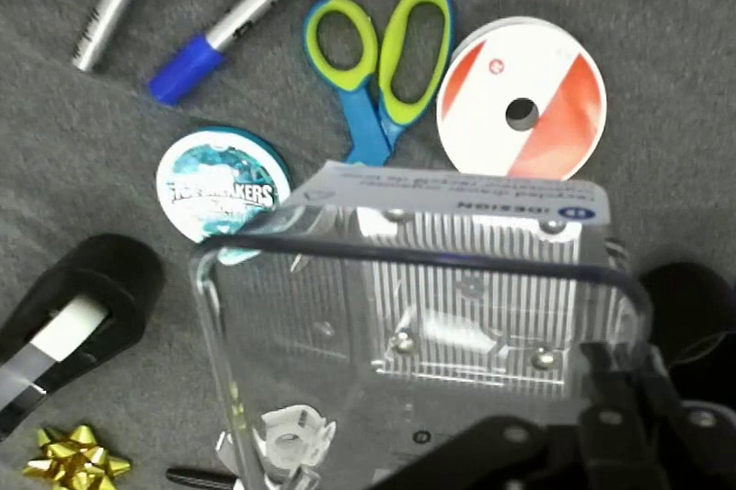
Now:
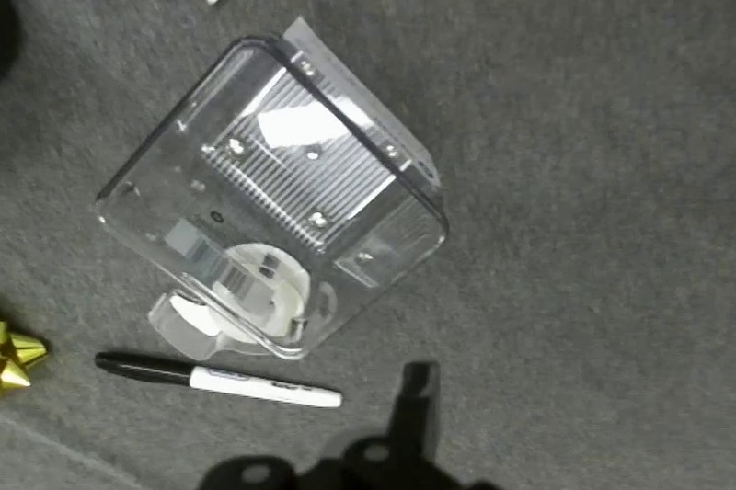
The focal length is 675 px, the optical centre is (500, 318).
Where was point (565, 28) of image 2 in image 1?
hidden
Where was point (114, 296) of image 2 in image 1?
[186, 432]
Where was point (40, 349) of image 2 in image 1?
[127, 467]
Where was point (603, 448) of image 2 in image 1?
out of view
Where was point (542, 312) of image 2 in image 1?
hidden
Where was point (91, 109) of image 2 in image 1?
[198, 323]
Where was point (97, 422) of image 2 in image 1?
out of view
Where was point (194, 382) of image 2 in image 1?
out of view
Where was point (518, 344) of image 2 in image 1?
hidden
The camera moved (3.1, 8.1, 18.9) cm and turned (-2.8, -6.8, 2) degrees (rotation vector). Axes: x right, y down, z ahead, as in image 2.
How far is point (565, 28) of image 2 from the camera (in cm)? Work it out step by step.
In image 1: hidden, so can't triangulate
Depth: about 28.7 cm
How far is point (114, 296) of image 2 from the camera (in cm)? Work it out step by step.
In image 1: (186, 432)
Lens distortion: small
With the camera's turn undone = (186, 432) rotated by (2.8, 6.8, -2) degrees = (284, 403)
Shift in x = 284 - 114 = 170 px
Pixels from centre = 284 - 500 = -216 px
Depth = (focal length * move right - pixels from centre * move ahead) / shift = (675 * 3.1 - (-216) * 18.9) / 170 = (2092.5 - (-4082.4)) / 170 = 6174.9 / 170 = 36.3 cm
